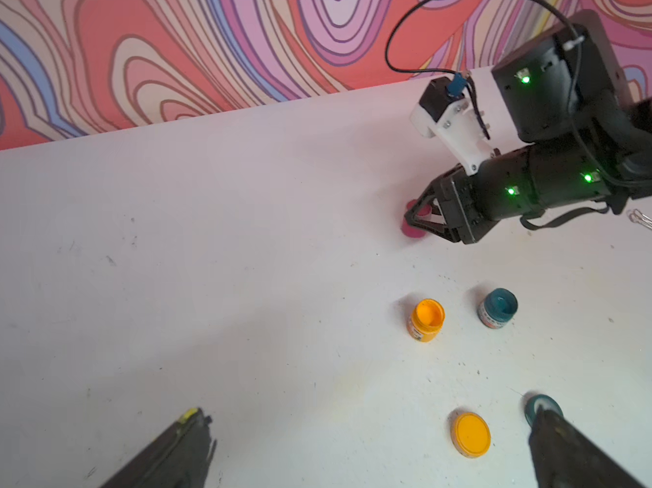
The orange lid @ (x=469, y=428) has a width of three centimetres.
